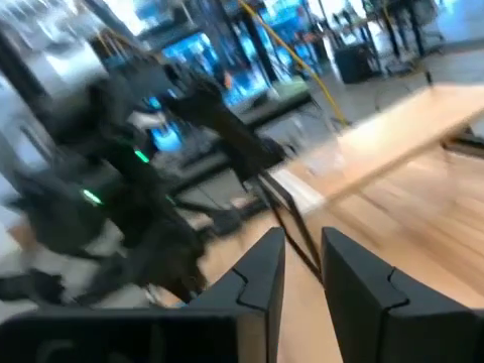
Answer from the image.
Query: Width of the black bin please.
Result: 16.0 in
